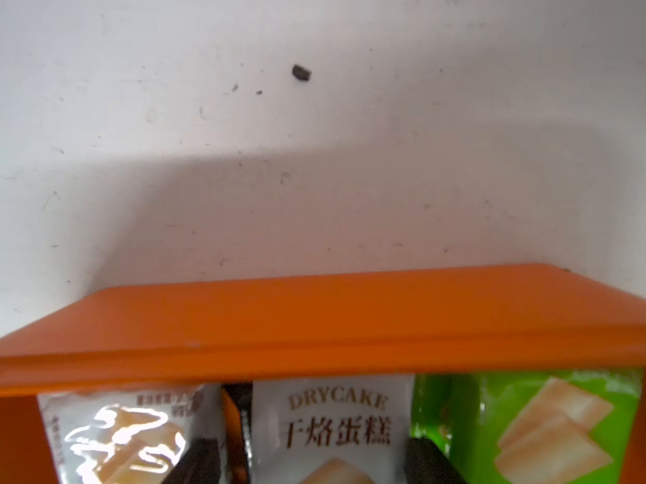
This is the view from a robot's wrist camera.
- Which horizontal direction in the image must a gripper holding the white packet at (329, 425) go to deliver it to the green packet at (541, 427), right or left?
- right
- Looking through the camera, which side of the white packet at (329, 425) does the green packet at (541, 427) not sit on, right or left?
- left
